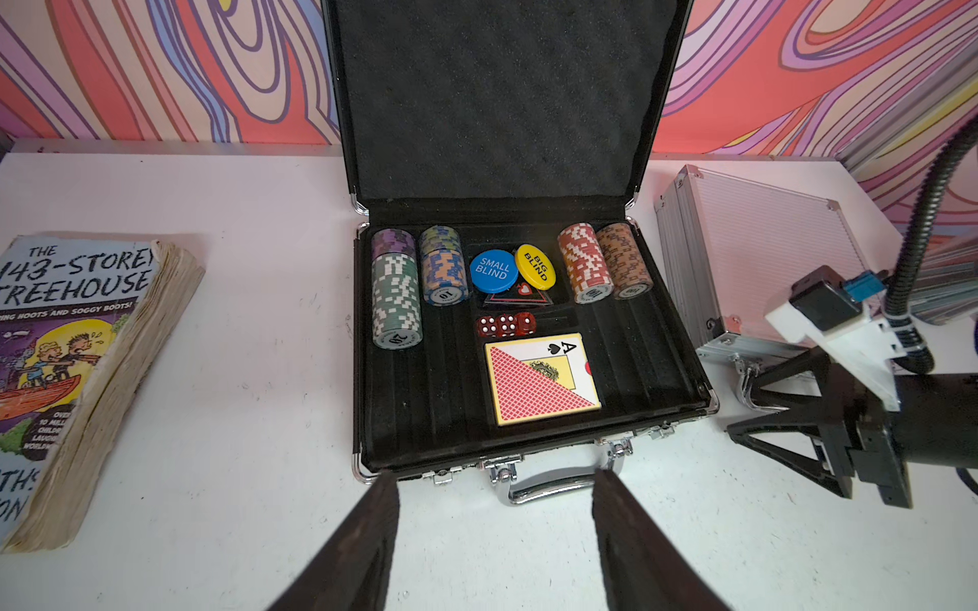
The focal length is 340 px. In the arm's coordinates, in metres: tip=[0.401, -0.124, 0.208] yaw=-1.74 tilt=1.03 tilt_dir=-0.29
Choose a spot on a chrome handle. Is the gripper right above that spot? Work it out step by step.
Chrome handle: pixel (555, 482)
Spot straight below the gripper: (439, 512)
Gap right in the picture ≈ 0.091 m
Gap up in the picture ≈ 0.020 m
Picture right, in the arm's axes = (cos(yaw), sin(yaw)) = (cos(-1.74), sin(-1.74)) = (-0.168, -0.986)
Picture up, in the arm's axes = (-sin(yaw), cos(yaw)) = (0.986, -0.168)
Move = gap right × picture right + gap up × picture up = 0.091 × (-0.168, -0.986) + 0.020 × (0.986, -0.168) = (0.004, -0.093) m
New position = tip + move = (0.401, -0.124) + (0.004, -0.093) = (0.405, -0.217) m
Length of the move = √(0.004² + (-0.093)²) = 0.093 m
Lined up (within 0.02 m)? 0.093 ≥ 0.02, so no
